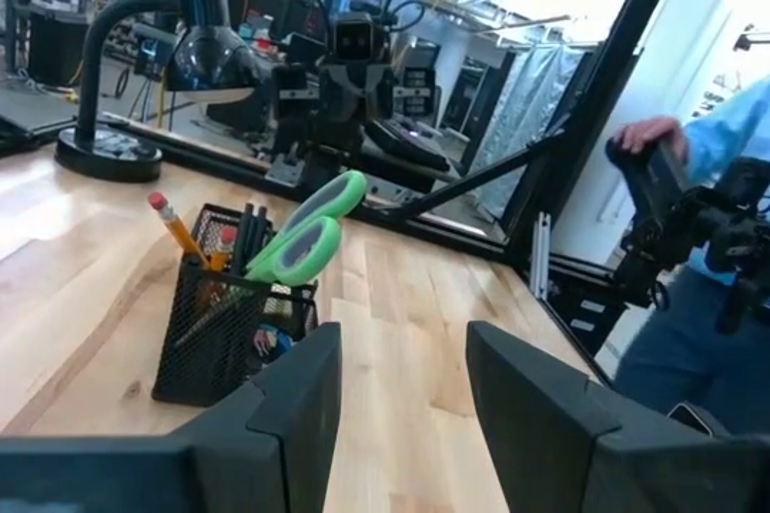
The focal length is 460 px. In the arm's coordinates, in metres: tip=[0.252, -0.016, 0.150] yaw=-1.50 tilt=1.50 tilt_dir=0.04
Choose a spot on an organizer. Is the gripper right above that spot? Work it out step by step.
Organizer: at (224, 304)
Where the gripper would land: below the image
Gap right in the image ≈ -0.063 m
Gap up in the image ≈ 0.136 m
Image right, in the arm's axes = (cos(yaw), sin(yaw)) = (cos(-1.50), sin(-1.50)) = (0.071, -0.997)
Image up, in the arm's axes = (-sin(yaw), cos(yaw)) = (0.997, 0.071)
Move = gap right × image right + gap up × image up = -0.063 × (0.071, -0.997) + 0.136 × (0.997, 0.071) = (0.131, 0.072) m
New position = tip + move = (0.252, -0.016) + (0.131, 0.072) = (0.383, 0.056) m
Length of the move = √(0.131² + 0.072²) = 0.149 m
Lined up (within 0.02 m)? 0.149 ≥ 0.02, so no
